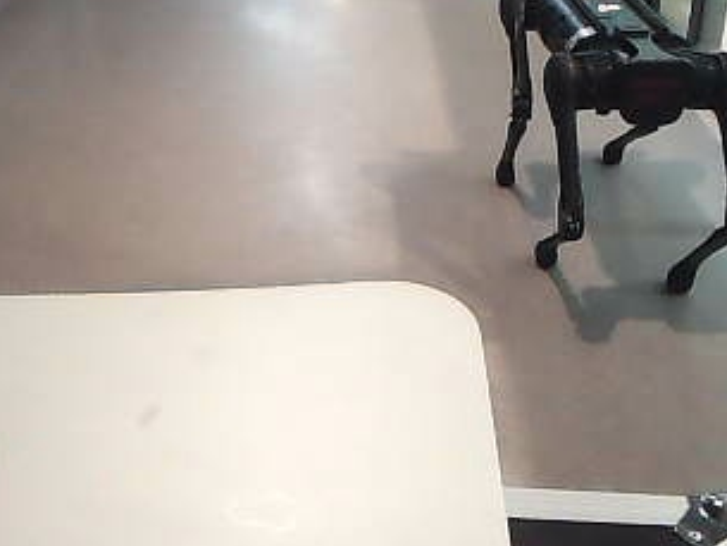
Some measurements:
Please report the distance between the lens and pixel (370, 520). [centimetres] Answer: Its depth is about 45.5 centimetres.
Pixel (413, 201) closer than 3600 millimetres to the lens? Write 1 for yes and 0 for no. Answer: 1
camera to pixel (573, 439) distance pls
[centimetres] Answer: Close to 159.8 centimetres.
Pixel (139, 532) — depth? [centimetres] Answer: About 44.7 centimetres from the camera.
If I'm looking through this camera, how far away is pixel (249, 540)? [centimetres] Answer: I'd estimate 44.4 centimetres.
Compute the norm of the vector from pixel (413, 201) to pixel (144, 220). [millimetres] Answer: Close to 563 millimetres.
